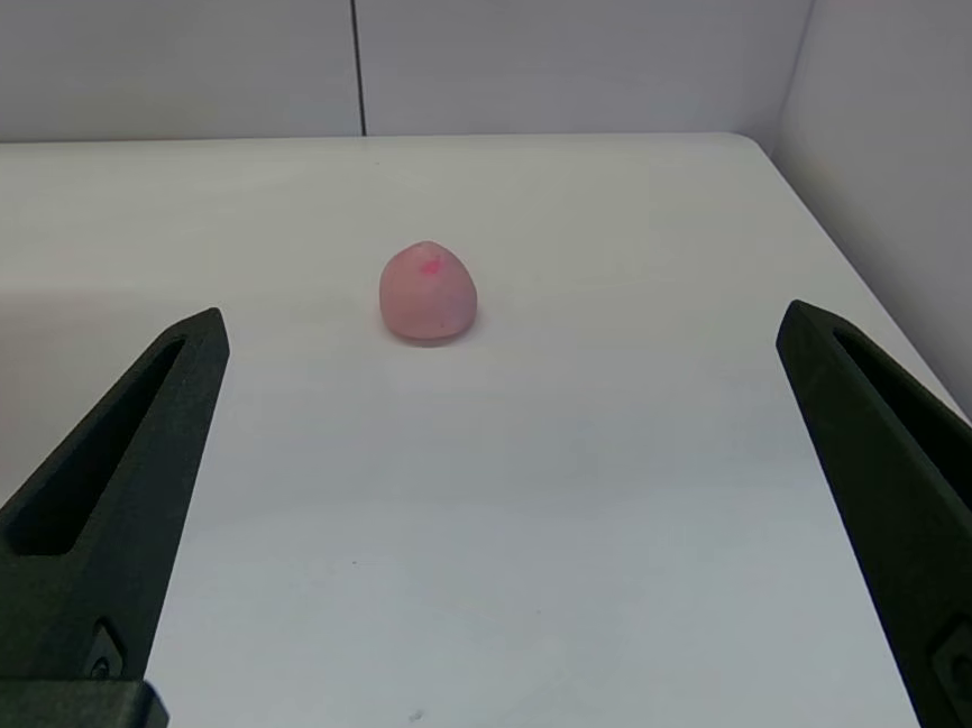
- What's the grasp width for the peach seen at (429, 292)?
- ~56mm.
